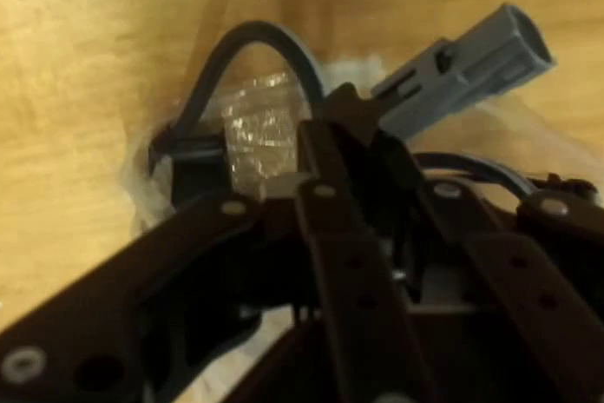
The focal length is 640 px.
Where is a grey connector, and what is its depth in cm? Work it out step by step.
Pixel: (469, 69)
Edge pixels: (381, 117), (538, 30)
Apparent size = sqrt((538 - 381)^2 + (117 - 30)^2) = 179 px
Actual size: about 4.2 cm
Depth = focal length * actual size / apparent size = 640 * 4.2 / 179 = 15.0 cm
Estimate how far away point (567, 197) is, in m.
0.124
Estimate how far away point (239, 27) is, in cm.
29.1
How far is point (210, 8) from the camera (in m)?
0.290
